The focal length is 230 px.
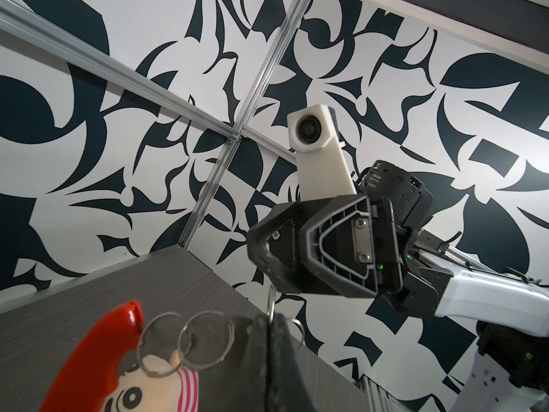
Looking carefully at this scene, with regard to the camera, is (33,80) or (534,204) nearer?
(33,80)

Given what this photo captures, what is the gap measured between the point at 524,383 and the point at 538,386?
0.60 inches

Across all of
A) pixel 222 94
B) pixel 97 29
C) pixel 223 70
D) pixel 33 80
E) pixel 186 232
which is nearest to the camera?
pixel 33 80

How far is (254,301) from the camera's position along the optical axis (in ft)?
2.710

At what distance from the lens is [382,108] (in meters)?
0.691

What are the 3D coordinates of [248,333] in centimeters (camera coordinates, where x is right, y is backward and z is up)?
(-0.8, -7.6, -3.9)

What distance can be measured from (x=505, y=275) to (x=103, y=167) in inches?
27.10

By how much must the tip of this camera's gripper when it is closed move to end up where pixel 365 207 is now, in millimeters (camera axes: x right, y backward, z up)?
(66, -65, 46)

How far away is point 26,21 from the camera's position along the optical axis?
238mm

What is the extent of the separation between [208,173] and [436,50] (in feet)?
2.515

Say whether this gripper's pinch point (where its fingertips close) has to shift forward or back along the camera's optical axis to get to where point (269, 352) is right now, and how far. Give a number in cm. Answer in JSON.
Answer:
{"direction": "back", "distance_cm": 2.2}

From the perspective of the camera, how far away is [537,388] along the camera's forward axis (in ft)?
1.068

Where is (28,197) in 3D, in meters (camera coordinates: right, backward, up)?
(-0.393, -0.354, 0.013)

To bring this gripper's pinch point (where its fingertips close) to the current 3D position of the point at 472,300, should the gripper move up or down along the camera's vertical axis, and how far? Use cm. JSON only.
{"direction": "down", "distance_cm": 5.6}

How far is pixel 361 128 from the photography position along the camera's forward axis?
0.709 meters

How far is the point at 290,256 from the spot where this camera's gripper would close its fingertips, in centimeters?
8.3

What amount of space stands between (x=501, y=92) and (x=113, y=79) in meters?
0.901

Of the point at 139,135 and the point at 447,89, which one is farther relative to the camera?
the point at 447,89

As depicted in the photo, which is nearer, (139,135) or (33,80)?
(33,80)

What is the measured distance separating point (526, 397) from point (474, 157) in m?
0.524

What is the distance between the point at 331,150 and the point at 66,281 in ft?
2.019

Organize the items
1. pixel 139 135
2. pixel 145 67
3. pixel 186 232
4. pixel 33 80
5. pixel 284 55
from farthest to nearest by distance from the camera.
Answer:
pixel 186 232
pixel 284 55
pixel 139 135
pixel 145 67
pixel 33 80

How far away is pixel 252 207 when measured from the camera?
2.652 feet

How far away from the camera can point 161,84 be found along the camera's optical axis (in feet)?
1.488

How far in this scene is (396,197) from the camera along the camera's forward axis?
234mm

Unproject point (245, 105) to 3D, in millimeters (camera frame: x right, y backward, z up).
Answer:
(-100, -765, 318)

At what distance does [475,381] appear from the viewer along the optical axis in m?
0.378
